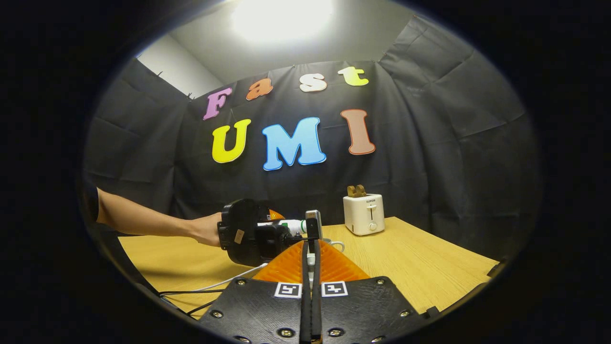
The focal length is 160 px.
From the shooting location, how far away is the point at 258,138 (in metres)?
0.862

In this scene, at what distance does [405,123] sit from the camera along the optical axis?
27.80 inches

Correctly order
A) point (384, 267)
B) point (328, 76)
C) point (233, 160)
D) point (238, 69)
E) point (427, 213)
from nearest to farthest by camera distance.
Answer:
point (384, 267)
point (427, 213)
point (233, 160)
point (328, 76)
point (238, 69)

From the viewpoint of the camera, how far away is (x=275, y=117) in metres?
0.884

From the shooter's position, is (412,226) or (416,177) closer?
(412,226)

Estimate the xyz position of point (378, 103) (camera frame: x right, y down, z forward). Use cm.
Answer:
(46.5, -52.5, 79.3)

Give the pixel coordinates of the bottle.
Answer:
(287, 224)

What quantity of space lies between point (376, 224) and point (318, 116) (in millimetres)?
729

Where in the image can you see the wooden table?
(429,267)

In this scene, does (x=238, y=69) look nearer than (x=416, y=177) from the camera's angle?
No

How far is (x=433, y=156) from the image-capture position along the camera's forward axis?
23.50 inches

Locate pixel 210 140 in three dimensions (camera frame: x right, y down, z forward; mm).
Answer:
(-670, -285, 889)

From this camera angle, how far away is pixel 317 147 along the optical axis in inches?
31.70

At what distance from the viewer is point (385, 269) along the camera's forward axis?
235 mm

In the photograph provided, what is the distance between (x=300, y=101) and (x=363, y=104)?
41.4 cm

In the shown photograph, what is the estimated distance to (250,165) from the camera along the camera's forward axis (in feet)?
2.761

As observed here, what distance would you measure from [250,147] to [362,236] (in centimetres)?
78.9

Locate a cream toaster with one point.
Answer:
(363, 214)

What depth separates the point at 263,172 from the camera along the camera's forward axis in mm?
828

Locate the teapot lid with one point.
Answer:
(310, 260)

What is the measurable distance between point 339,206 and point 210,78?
8.799ft
